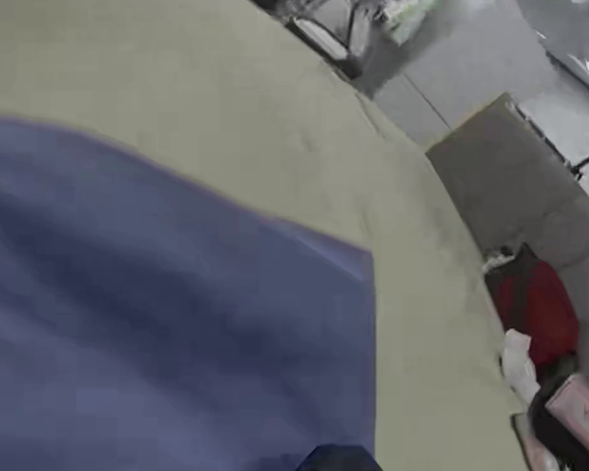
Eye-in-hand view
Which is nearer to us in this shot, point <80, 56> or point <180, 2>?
point <80, 56>

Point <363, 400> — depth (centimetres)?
23.0

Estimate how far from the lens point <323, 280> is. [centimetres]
28.6

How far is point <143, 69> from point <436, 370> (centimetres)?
40.7

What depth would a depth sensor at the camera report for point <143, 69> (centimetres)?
29.0

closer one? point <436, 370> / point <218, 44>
point <436, 370>

